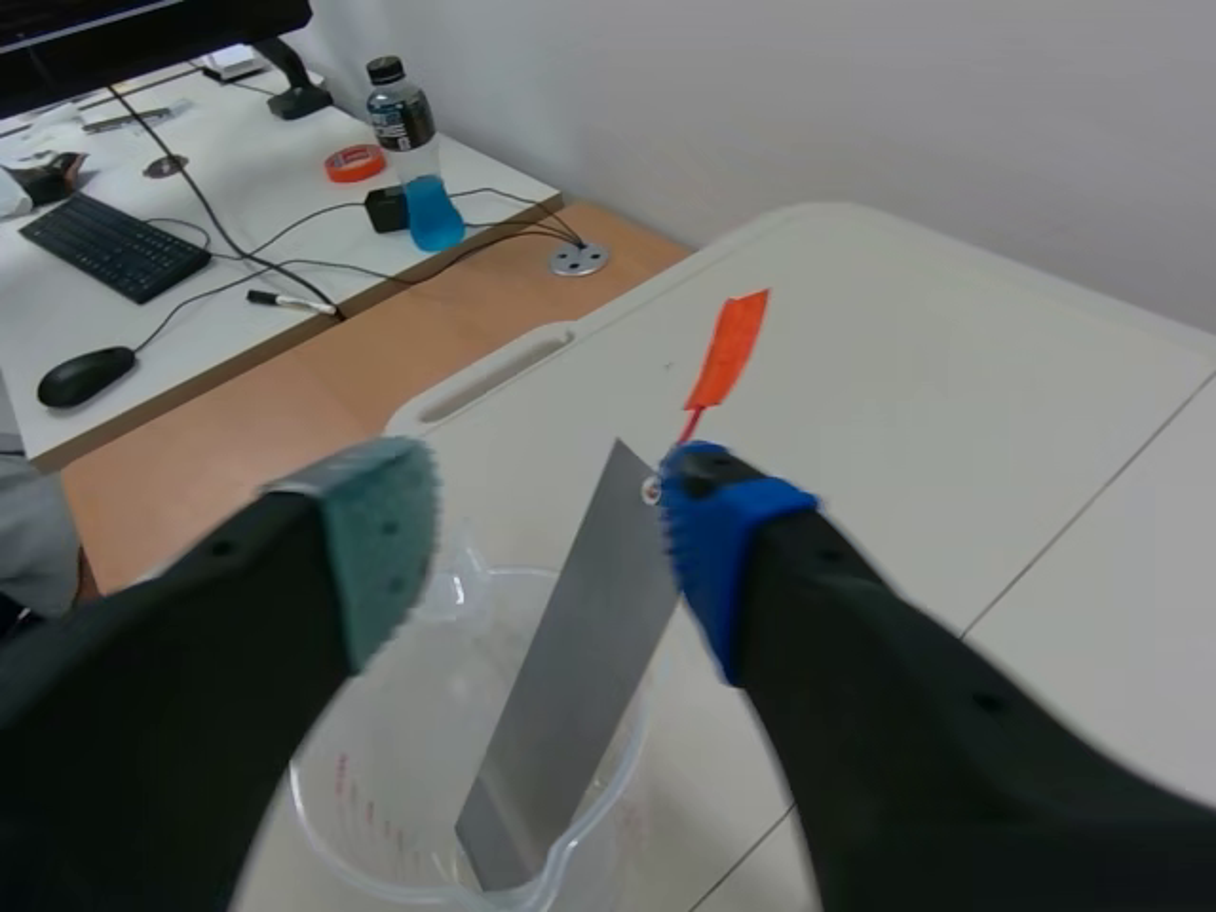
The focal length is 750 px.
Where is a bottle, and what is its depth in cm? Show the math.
Pixel: (403, 122)
Opposite edges: (384, 58), (439, 249)
Size in pixels = sqrt((439 - 384)^2 + (249 - 58)^2) = 199 px
Real size ≈ 22.8 cm
Depth = focal length * real size / size in pixels = 750 * 22.8 / 199 = 85.9 cm
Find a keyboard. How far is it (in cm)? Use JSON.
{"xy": [116, 247], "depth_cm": 104.3}
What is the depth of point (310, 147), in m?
1.25
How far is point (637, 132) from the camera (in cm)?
86.2
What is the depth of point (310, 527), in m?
0.08
